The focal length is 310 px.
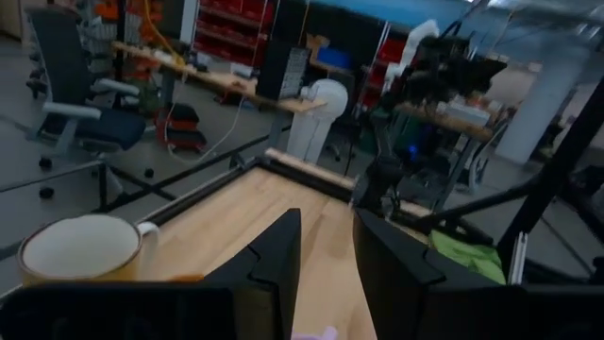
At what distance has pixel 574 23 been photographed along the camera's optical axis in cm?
369.9

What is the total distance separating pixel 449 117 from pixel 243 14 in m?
3.096

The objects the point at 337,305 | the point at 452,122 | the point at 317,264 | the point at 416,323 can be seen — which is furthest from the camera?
the point at 452,122

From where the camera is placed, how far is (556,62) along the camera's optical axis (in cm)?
399.2

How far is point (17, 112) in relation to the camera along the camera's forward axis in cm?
253.3

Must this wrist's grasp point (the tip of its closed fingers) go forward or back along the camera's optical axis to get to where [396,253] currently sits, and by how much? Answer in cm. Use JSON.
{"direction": "back", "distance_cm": 3.9}

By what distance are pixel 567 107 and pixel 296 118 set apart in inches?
154.69

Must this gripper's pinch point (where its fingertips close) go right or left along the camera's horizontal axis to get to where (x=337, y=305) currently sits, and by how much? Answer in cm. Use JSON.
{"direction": "right", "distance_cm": 4.7}

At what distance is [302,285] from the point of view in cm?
53.3

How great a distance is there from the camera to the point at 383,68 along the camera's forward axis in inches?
145.27

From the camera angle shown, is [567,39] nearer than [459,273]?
No

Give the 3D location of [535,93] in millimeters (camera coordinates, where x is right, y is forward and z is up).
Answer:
(3172, 4137, 1090)

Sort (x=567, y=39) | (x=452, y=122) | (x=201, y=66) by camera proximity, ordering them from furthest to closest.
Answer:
(x=567, y=39) > (x=201, y=66) > (x=452, y=122)

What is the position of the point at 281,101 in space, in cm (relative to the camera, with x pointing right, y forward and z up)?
(-15.4, 212.1, 49.3)

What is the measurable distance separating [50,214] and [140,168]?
681mm

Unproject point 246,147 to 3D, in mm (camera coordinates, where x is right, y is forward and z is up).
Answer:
(-571, 3060, 249)

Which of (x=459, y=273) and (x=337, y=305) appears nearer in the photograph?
(x=459, y=273)

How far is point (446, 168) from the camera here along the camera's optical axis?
2464 mm

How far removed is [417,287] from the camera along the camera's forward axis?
0.060 meters

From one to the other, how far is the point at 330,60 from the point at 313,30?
19.66 inches

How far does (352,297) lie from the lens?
545 millimetres

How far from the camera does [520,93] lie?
4215 millimetres

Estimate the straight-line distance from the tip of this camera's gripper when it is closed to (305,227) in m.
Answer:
0.598

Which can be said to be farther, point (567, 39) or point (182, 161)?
point (567, 39)

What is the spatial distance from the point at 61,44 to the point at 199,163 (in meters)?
1.198

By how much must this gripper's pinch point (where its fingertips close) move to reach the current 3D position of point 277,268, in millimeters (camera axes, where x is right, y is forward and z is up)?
(-16, -46, -1)

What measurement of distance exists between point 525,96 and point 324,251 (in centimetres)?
484.2
